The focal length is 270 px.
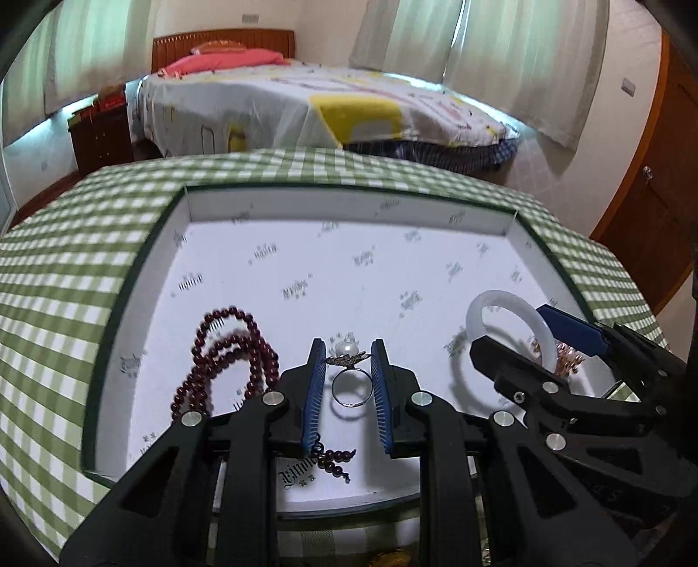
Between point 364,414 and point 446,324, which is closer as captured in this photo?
point 364,414

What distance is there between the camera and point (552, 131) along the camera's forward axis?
3.198 ft

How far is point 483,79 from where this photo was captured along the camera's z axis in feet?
3.495

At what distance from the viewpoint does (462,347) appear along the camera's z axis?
159 millimetres

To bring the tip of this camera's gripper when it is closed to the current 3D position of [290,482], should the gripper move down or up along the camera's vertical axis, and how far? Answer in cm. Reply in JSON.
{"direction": "down", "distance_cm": 5.5}

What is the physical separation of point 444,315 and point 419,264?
0.049m

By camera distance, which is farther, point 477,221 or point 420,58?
point 420,58

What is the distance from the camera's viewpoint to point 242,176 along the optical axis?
26.9 centimetres

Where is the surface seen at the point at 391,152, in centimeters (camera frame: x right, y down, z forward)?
(8.6, -26.4, 50.3)

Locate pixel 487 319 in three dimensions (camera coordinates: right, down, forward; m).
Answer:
(0.102, 0.028, 0.180)

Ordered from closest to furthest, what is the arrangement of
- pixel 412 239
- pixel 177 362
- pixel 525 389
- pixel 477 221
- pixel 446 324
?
1. pixel 525 389
2. pixel 177 362
3. pixel 446 324
4. pixel 412 239
5. pixel 477 221

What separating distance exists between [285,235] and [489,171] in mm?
1673

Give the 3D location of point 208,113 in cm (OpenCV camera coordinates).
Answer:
(-36.3, -43.2, 52.2)

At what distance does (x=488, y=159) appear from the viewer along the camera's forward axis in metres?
1.078

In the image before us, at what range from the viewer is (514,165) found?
4.265 feet

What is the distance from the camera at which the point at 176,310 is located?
14.2 cm

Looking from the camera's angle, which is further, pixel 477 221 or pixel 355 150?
pixel 355 150

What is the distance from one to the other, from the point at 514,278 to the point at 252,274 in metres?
0.226

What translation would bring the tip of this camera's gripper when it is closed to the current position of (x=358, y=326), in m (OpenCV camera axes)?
(0.006, -0.008, 0.028)

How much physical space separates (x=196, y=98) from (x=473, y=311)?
0.856 metres

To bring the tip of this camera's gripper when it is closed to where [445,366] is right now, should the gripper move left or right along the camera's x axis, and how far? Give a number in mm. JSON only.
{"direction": "right", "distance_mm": 58}

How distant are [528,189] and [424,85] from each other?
942 millimetres

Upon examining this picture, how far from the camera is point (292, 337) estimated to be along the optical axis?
0.146 m

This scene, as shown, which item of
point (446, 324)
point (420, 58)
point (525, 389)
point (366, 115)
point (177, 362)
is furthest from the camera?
point (420, 58)

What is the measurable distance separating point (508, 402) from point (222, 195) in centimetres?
25.5

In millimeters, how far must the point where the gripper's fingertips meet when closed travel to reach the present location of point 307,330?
32

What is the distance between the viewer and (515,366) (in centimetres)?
9.8
